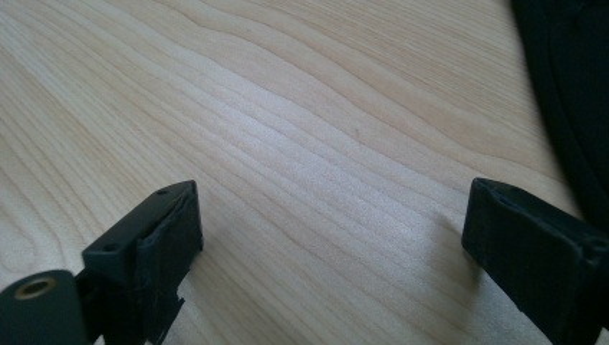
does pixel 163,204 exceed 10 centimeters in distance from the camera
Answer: No
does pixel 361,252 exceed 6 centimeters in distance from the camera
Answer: Yes
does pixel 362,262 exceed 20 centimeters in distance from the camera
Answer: No
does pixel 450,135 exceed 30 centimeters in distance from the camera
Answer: No
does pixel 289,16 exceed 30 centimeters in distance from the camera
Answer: No
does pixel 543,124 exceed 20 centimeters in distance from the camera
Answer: No
